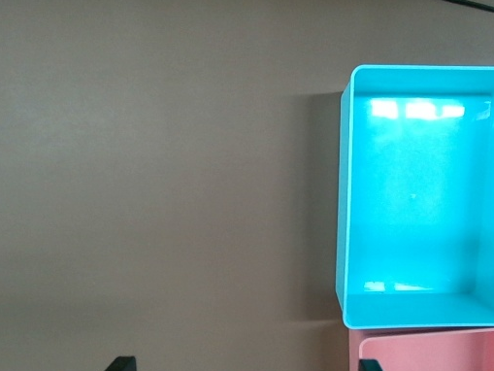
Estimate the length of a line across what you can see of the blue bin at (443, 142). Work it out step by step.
Actual span ≈ 32.0 cm
Edge pixels: (440, 325), (447, 66)
Apparent span = √((447 − 440)² + (325 − 66)²) = 259 px
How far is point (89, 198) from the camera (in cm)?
52.6
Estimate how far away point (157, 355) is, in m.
0.573
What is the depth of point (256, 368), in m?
0.585
